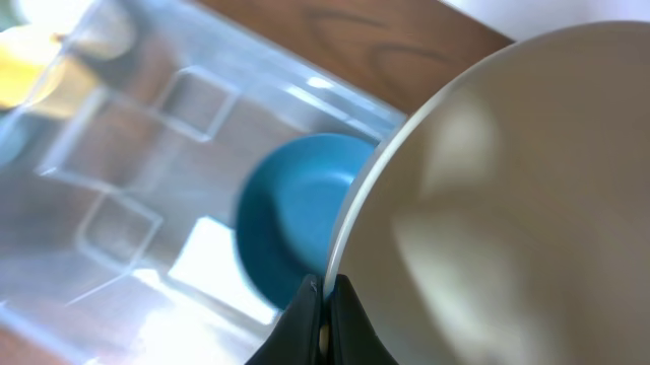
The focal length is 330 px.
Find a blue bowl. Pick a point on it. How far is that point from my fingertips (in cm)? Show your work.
Where the fingertips would meet: at (321, 302), depth ≈ 9.5 cm
Blue bowl: at (297, 188), depth ≈ 36.2 cm
Forward = object depth - fingertip depth = 36.2 - 9.5 = 26.7 cm
Right of the fingertips ≈ -2.7 cm
Down from the fingertips ≈ -2.7 cm
Total distance = √(forward² + right² + down²) = √(26.7² + (-2.7)² + (-2.7)²) = 27.0 cm
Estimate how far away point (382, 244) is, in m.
0.123
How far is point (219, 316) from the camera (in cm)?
36.4
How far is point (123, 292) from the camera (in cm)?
36.5
